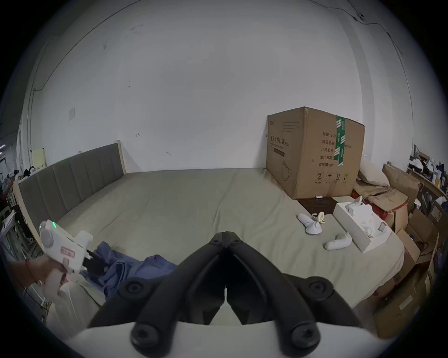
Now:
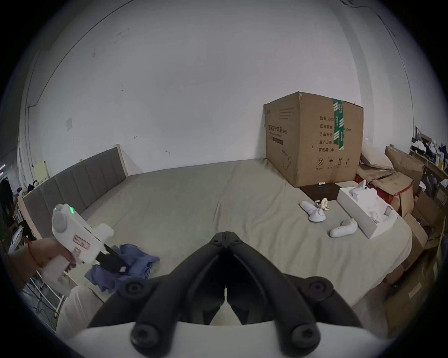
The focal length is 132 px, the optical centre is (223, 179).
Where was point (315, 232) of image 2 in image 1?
[311, 244]
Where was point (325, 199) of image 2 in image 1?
[321, 213]
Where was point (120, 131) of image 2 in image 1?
[122, 127]
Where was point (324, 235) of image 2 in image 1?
[320, 247]
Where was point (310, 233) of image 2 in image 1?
[306, 245]
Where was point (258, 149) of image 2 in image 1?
[258, 158]
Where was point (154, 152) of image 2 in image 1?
[154, 152]
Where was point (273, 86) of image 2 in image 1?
[278, 98]
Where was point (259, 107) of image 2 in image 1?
[262, 117]
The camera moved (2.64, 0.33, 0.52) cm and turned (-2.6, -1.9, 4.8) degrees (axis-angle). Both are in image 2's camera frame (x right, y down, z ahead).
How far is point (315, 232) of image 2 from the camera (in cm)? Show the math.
Match in image 1: (311, 244)
Lens distortion: too large to triangulate
Estimated depth ≈ 36.0 cm
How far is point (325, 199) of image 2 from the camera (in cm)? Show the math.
Match in image 1: (321, 213)
Lens distortion: too large to triangulate
Estimated depth ≈ 44.8 cm
